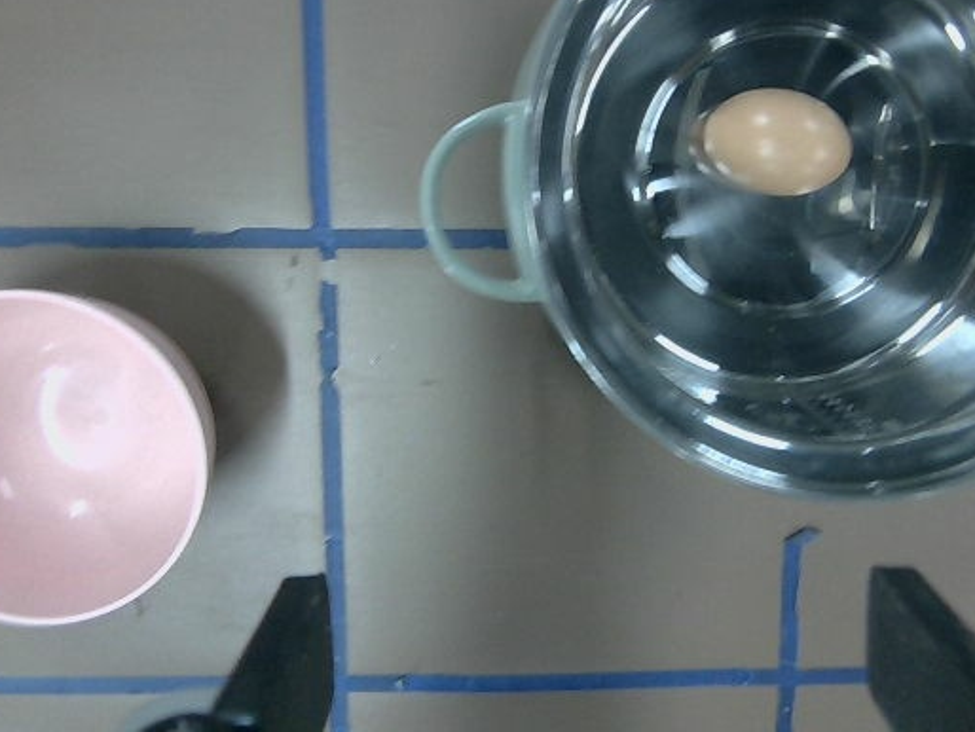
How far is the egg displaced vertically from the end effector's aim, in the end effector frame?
up: 0.094m

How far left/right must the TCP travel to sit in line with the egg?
right: 0.104m

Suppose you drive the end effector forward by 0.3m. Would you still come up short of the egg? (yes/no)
no

